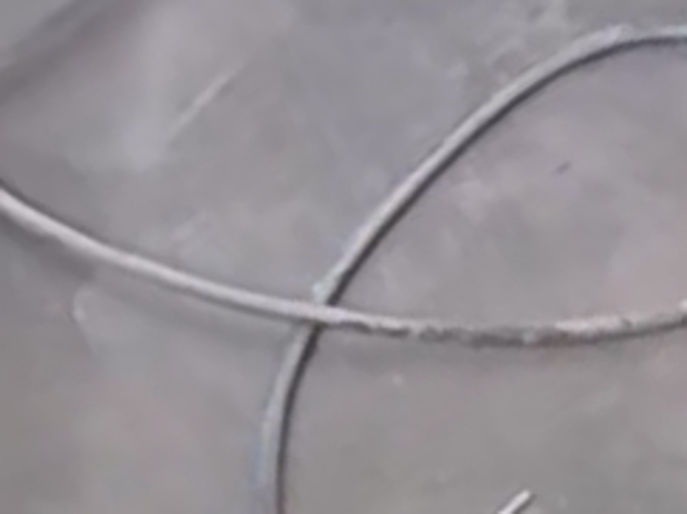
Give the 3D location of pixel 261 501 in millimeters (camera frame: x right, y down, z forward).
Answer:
(-27, 83, 600)

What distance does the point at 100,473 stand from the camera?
24.13 inches

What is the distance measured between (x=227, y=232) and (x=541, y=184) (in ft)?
0.381

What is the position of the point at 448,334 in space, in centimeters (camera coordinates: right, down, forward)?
(3.7, 2.7, 60.6)

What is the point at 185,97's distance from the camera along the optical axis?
25.78 inches

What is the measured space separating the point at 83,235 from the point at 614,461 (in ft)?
0.673

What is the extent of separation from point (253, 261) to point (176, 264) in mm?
27

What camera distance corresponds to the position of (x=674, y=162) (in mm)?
623

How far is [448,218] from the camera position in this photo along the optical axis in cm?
63.1

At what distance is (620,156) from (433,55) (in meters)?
0.082

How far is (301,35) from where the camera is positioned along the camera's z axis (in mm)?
658

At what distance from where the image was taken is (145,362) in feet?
2.058

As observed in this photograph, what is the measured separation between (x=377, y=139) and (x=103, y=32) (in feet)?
0.368

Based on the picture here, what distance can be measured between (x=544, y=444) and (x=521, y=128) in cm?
11.9

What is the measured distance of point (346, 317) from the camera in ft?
2.019

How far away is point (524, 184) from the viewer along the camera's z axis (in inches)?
24.83

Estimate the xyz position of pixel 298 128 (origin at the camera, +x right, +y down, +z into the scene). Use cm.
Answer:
(-1.7, -4.8, 64.9)

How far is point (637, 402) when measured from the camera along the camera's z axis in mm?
599
